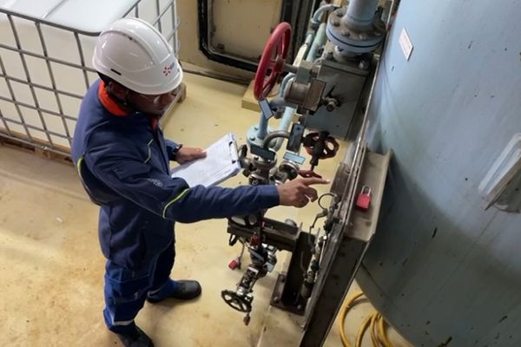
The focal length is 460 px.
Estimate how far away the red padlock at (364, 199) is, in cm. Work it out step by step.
Edges: (367, 186), (361, 209)
Actual size ≈ 4.3 cm
Size in pixels = √((367 - 361)² + (209 - 186)²) = 24 px
Distance = focal length × actual size / size in pixels = 460 × 4.3 / 24 = 82.4 cm
